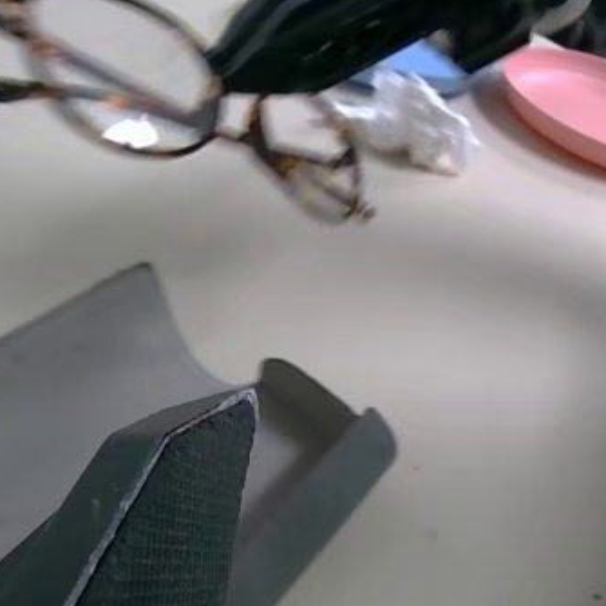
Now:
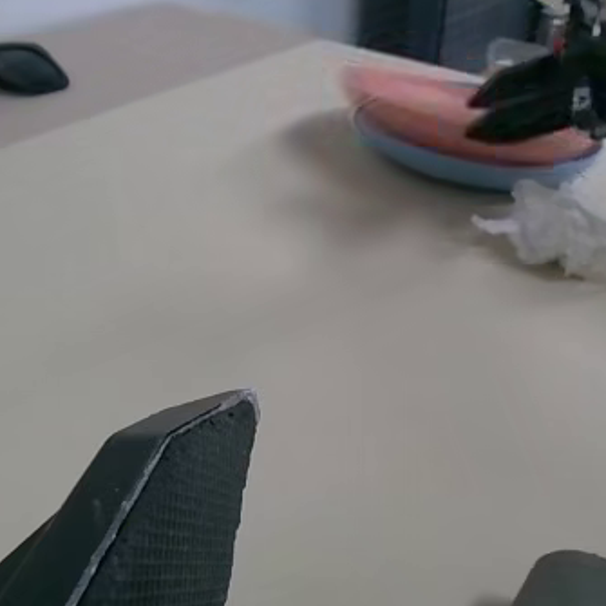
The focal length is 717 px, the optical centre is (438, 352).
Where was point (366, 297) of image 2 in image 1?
[217, 161]
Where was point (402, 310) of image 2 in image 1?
[249, 176]
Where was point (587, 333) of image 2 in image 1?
[419, 216]
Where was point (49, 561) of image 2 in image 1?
on the gripper
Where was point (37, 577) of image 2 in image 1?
on the gripper
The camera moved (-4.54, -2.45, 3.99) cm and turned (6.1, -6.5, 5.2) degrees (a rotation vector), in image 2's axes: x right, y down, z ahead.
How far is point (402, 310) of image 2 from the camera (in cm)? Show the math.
In image 1: (249, 176)
Lens distortion: small
Corrected for the turn = (249, 176) rotated by (-6.1, 6.5, -5.2) degrees = (325, 272)
Parallax in x = 325 - 402 = -77 px
Pixels from centre = 325 - 438 = -113 px
Depth = (focal length · move right - pixels from centre · move ahead) / parallax = (717 · (-4.54) - (-113) · 3.99) / (-77) = (-3255.18 - (-450.87)) / (-77) = -2804.31 / (-77) = 36.4 cm
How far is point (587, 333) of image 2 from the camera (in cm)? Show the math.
In image 1: (419, 216)
Lens distortion: small
Corrected for the turn = (419, 216) rotated by (-6.1, 6.5, -5.2) degrees = (491, 292)
Parallax in x = 491 - 587 = -96 px
Pixels from centre = 491 - 438 = 53 px
Depth = (focal length · move right - pixels from centre · move ahead) / parallax = (717 · (-4.54) - 53 · 3.99) / (-96) = (-3255.18 - 211.47) / (-96) = -3466.65 / (-96) = 36.1 cm
